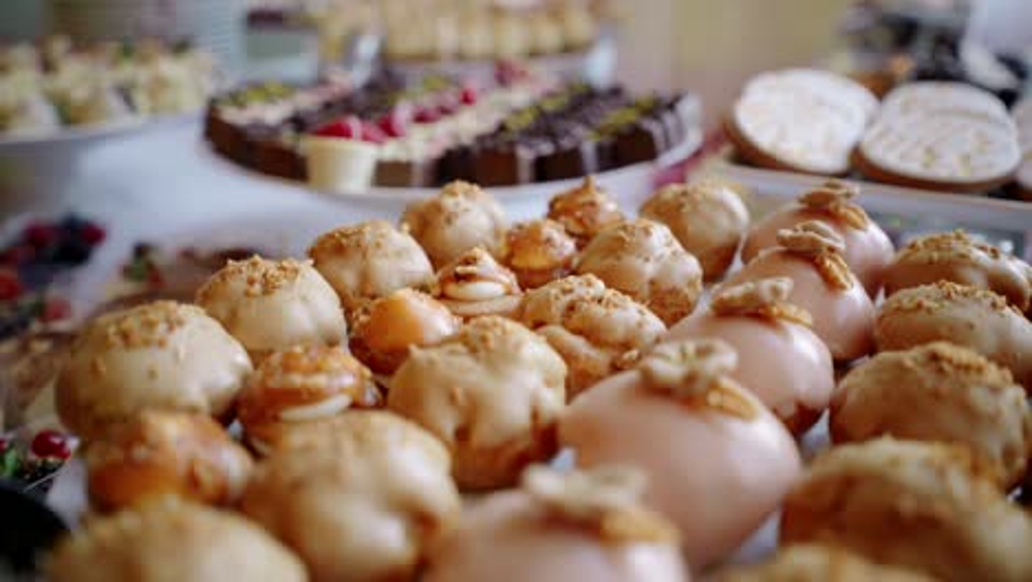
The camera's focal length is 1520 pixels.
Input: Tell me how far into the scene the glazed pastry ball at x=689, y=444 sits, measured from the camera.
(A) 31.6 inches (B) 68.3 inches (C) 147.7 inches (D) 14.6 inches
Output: (D) 14.6 inches
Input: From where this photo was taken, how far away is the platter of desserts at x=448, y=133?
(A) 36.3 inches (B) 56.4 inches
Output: (A) 36.3 inches
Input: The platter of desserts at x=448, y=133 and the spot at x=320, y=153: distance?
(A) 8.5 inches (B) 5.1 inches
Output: (B) 5.1 inches
